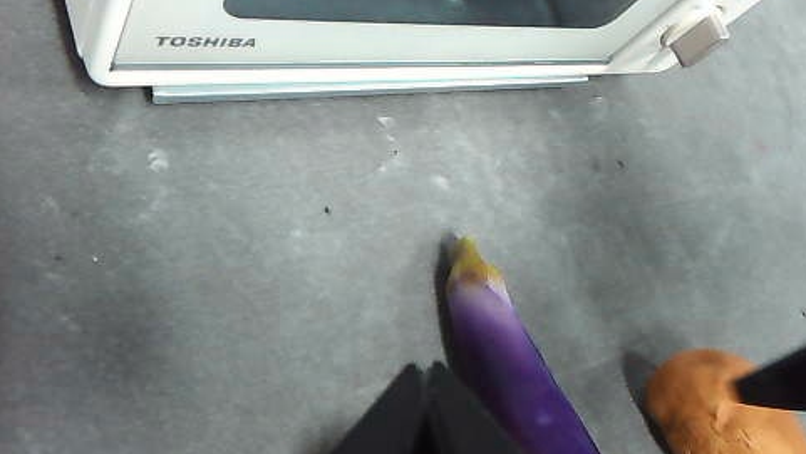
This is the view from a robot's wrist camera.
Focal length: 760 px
Q1. Sideways move to line up with the eggplant at (523, 374), please.
A1. Maybe 4.2 cm right.

Q2. Can you tell how far the eggplant at (523, 374) is from the camera?
A2. Roughly 33.5 cm from the viewpoint.

